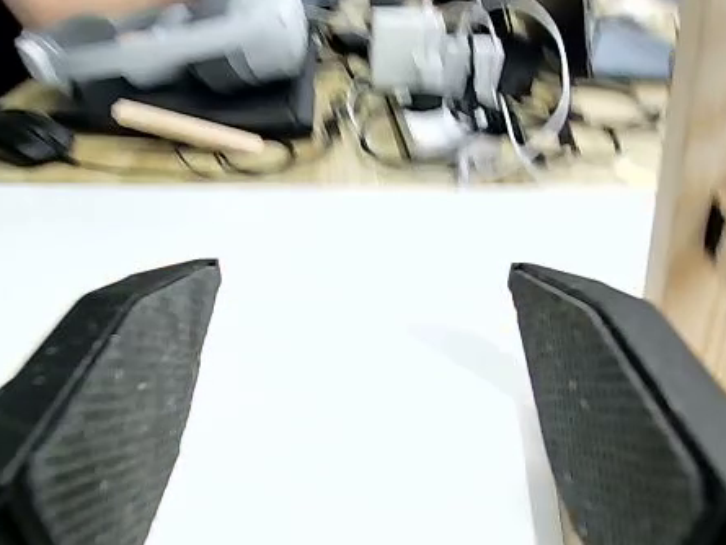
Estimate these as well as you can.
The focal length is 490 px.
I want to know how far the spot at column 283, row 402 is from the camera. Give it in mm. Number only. 272
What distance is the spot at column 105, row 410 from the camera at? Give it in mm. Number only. 61
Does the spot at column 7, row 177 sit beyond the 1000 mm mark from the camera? no
